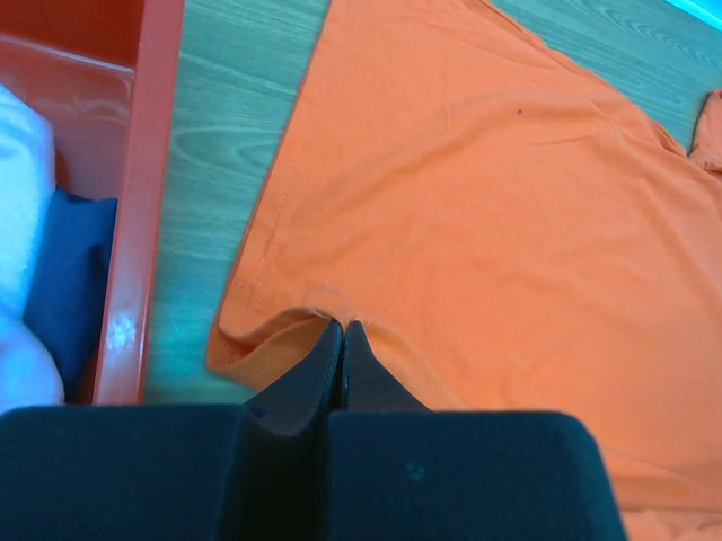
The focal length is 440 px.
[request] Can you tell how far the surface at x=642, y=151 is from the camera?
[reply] 40.9 cm, roughly.
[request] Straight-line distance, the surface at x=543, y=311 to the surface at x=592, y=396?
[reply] 7.3 cm
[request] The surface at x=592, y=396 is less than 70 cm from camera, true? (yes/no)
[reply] Yes
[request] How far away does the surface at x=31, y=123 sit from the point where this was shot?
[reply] Depth: 17.8 cm.
